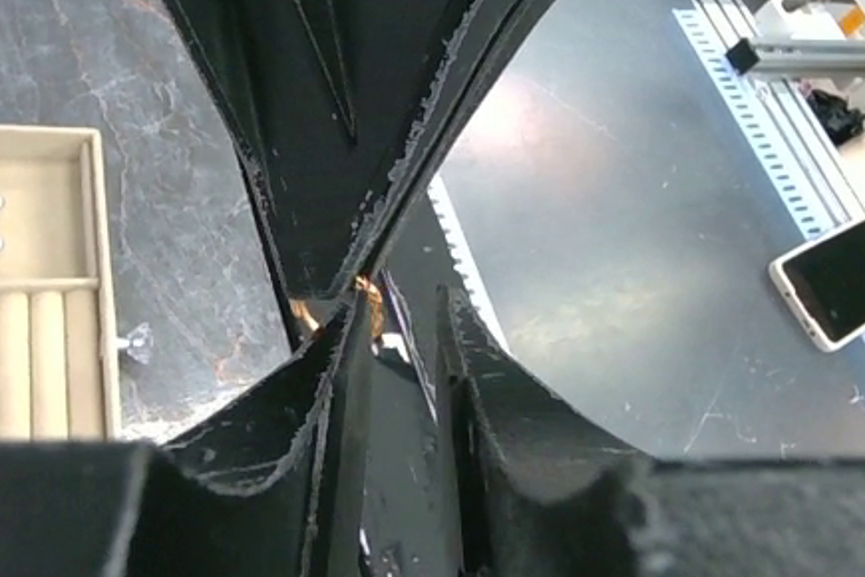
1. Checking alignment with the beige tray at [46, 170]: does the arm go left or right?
left
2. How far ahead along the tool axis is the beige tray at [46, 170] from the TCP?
around 20.0 cm
